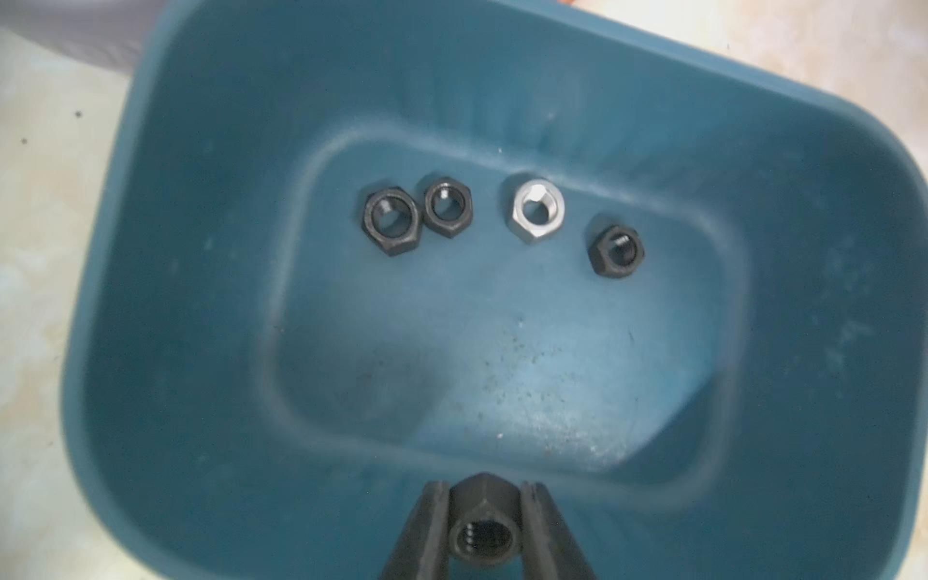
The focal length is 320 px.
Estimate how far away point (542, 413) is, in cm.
14.9
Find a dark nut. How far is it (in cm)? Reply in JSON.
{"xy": [394, 234], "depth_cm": 14.1}
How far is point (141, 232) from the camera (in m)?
0.080
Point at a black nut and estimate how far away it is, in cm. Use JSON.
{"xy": [616, 250], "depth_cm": 15.1}
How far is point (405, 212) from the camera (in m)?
0.139
